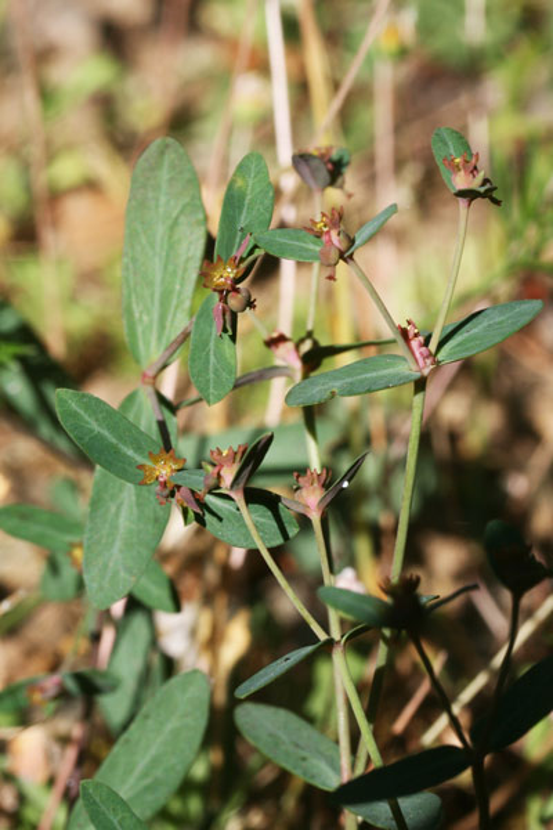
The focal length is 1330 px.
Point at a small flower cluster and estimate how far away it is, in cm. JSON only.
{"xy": [226, 289], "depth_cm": 22.5}
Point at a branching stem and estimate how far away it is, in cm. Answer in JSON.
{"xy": [277, 569], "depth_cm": 21.7}
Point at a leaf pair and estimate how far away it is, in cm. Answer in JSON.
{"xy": [397, 367], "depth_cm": 22.9}
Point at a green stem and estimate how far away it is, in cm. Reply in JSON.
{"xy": [398, 549], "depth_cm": 22.4}
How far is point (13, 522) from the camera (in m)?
0.290
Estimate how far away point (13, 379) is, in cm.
33.3
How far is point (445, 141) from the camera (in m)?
0.231
